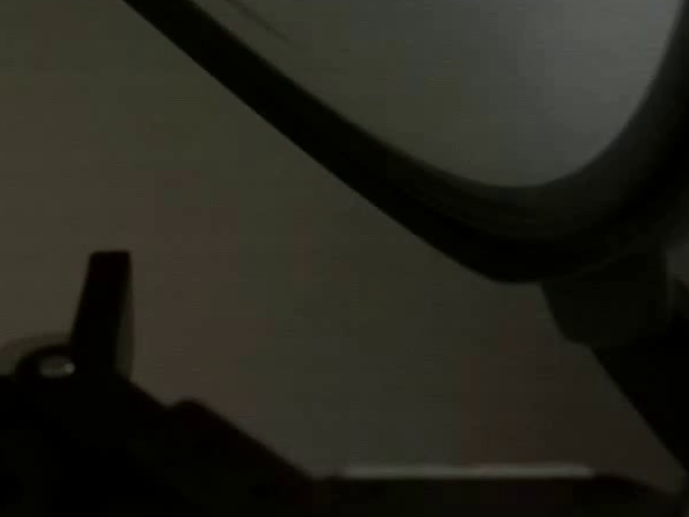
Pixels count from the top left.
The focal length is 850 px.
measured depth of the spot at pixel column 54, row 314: 0.437 metres.
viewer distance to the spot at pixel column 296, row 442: 0.481 metres.
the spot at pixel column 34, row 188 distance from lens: 0.423 metres.
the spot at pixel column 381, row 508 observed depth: 0.088 metres.
